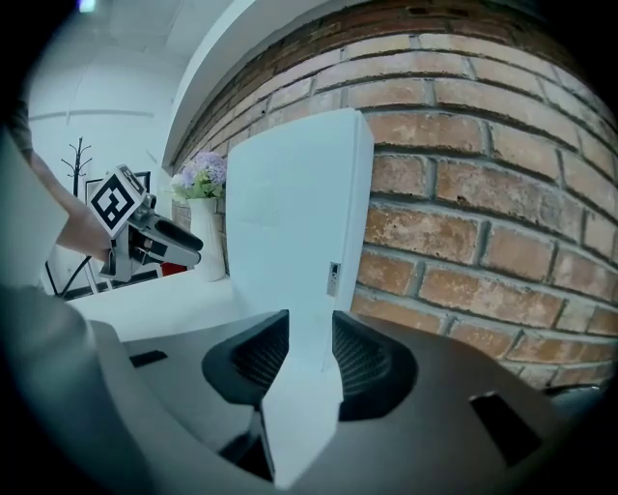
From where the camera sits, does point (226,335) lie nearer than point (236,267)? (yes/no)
yes
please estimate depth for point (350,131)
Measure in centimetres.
10.7 cm
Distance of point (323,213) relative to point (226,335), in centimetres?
12.1 cm
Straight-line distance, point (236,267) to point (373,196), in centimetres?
26.1 cm
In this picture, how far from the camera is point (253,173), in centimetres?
18.5 cm
